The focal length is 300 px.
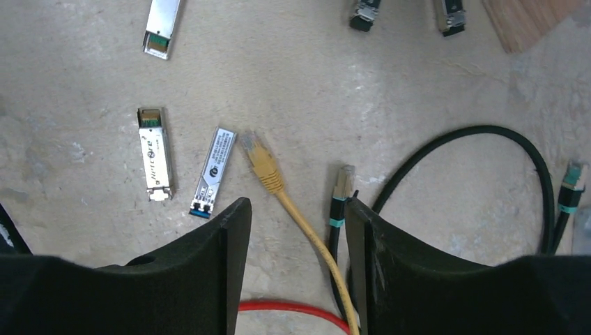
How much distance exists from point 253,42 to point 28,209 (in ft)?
0.559

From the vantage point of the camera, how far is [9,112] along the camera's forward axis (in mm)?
167

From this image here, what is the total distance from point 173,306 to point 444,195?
22.5 centimetres

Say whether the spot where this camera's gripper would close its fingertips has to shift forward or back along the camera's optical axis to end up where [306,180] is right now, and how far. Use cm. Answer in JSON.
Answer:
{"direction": "forward", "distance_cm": 6.2}

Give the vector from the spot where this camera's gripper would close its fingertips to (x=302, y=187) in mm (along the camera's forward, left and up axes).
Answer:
(63, -3, 15)

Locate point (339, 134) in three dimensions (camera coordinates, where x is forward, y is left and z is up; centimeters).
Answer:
(20.6, -2.6, 2.5)

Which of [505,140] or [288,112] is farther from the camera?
[505,140]

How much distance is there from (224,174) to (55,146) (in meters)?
0.098

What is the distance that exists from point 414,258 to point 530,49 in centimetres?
22.1

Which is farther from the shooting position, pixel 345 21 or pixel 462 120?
pixel 462 120

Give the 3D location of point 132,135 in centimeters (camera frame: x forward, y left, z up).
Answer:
(18.2, 10.2, 2.2)

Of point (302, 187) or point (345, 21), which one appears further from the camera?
point (302, 187)

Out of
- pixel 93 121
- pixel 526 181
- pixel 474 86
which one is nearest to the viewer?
pixel 93 121

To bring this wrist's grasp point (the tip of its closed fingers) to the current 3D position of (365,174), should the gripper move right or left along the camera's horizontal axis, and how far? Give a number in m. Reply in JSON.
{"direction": "right", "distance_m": 0.048}

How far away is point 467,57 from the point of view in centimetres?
20.9

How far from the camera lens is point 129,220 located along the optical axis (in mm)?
195

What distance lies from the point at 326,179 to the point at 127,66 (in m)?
0.140

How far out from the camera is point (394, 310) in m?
0.071

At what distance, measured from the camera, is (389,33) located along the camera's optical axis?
7.64 inches

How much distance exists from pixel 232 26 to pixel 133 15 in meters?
0.054

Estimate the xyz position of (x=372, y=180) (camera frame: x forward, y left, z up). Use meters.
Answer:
(0.220, -0.052, -0.006)

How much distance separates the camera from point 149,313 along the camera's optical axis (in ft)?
0.174

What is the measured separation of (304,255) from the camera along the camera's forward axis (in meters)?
0.226

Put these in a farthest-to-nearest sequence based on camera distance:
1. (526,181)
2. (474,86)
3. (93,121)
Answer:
(526,181) > (474,86) > (93,121)

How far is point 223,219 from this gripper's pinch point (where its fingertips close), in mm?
41

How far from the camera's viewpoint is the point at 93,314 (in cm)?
3.9

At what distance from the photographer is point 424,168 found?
0.742 feet
